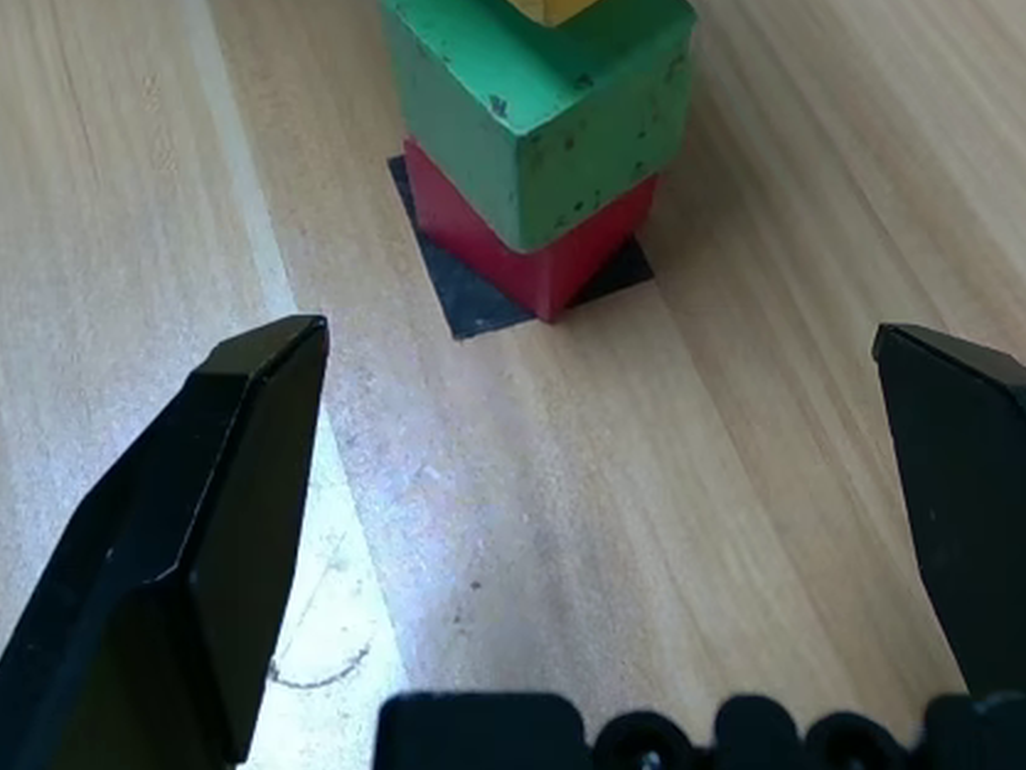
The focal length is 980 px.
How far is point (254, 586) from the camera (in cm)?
9.5
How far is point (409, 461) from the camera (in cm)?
20.7
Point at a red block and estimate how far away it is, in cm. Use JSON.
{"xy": [542, 276], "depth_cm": 20.5}
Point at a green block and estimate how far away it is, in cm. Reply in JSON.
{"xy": [542, 121], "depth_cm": 15.6}
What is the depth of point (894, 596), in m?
0.19
